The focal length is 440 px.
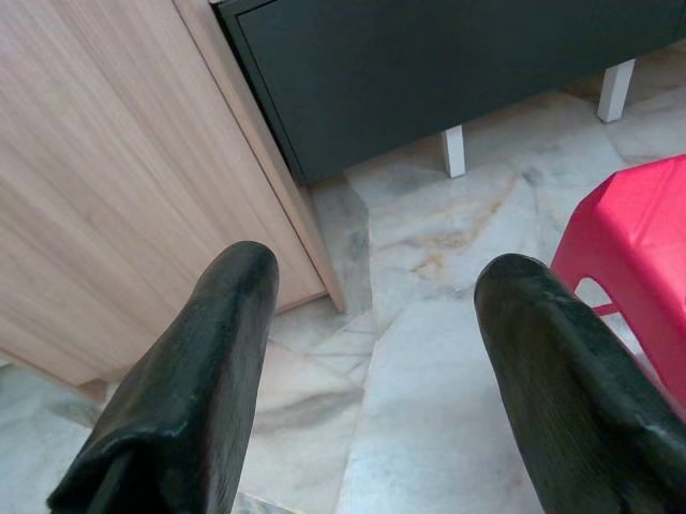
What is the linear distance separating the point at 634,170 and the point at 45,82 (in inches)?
24.01

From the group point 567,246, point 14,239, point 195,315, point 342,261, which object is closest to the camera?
point 195,315

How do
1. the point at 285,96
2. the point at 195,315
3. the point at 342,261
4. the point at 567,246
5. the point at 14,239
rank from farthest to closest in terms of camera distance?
the point at 342,261
the point at 285,96
the point at 14,239
the point at 567,246
the point at 195,315

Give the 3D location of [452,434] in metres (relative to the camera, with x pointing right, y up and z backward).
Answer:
(0.175, -0.298, -0.716)

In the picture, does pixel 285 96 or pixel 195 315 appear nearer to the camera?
pixel 195 315

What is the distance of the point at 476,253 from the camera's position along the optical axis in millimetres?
935

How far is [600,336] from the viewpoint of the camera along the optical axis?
0.067 meters

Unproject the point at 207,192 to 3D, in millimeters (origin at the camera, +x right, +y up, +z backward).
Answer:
(-201, 90, -626)

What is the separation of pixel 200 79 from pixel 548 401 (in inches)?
21.19

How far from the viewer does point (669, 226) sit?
13.73 inches

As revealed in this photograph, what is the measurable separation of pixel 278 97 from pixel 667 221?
1.915 ft

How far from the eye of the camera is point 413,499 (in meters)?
0.670

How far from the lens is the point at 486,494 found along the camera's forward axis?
25.58 inches

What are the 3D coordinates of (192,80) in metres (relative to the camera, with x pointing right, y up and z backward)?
(-0.182, 0.205, -0.510)

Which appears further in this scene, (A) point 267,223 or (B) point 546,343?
(A) point 267,223

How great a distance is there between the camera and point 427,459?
0.701 metres

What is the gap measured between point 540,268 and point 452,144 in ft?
3.231

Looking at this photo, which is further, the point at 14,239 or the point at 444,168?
the point at 444,168

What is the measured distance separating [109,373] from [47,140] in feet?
1.760

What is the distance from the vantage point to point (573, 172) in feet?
3.313

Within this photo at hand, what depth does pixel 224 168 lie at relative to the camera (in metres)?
0.605

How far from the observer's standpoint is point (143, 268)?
2.291 feet
